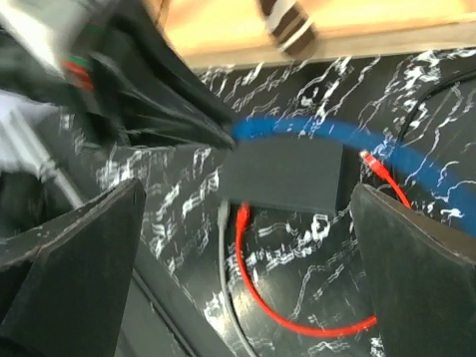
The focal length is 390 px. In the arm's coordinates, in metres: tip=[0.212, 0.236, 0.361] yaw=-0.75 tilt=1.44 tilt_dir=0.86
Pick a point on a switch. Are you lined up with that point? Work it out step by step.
Switch: at (286, 175)
Spot straight below the gripper: (342, 318)
Gap right in the picture ~ -0.046 m
Gap up in the picture ~ 0.168 m
Picture right, in the arm's axes = (cos(yaw), sin(yaw)) = (cos(-0.75), sin(-0.75)) = (0.732, -0.682)
Picture up, in the arm's axes = (-sin(yaw), cos(yaw)) = (0.682, 0.732)
Move = gap right * picture right + gap up * picture up = -0.046 * (0.732, -0.682) + 0.168 * (0.682, 0.732) = (0.081, 0.154) m
Goal = tip + move = (0.212, 0.236) + (0.081, 0.154) = (0.293, 0.390) m
Length of the move = sqrt(0.081**2 + 0.154**2) = 0.174 m
Lined up (within 0.02 m)? 0.174 >= 0.02, so no
